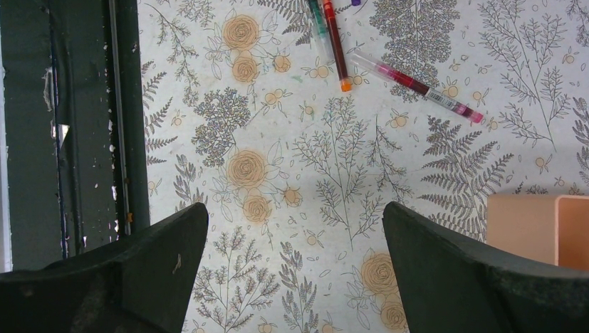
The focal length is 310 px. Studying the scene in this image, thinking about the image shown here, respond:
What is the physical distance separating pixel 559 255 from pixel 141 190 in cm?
41.7

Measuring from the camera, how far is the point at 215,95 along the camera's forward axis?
0.33 m

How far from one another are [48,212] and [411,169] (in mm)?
385

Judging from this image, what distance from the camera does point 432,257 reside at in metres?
0.10

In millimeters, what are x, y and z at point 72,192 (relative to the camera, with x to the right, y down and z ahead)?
(-240, 28, 331)

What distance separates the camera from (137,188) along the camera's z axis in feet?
1.08

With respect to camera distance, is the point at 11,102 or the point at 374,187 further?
the point at 11,102

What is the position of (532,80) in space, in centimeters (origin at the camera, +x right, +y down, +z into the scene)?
(23.8, -8.6, 30.4)

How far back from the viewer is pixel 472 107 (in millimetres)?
307

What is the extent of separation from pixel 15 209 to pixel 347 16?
16.24 inches

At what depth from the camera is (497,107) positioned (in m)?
0.30

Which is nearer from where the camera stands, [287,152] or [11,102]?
[287,152]

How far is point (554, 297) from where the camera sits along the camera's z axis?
1.95 inches

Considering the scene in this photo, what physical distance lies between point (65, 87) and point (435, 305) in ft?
1.34

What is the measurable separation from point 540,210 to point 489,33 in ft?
0.62

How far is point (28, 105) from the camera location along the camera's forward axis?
340 millimetres

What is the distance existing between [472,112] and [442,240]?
0.25m

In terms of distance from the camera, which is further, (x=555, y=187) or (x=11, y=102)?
(x=11, y=102)

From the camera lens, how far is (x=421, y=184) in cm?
30.5

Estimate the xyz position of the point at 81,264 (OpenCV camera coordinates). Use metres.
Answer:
(-0.053, 0.024, 0.076)

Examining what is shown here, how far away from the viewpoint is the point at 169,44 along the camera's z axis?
0.34 m
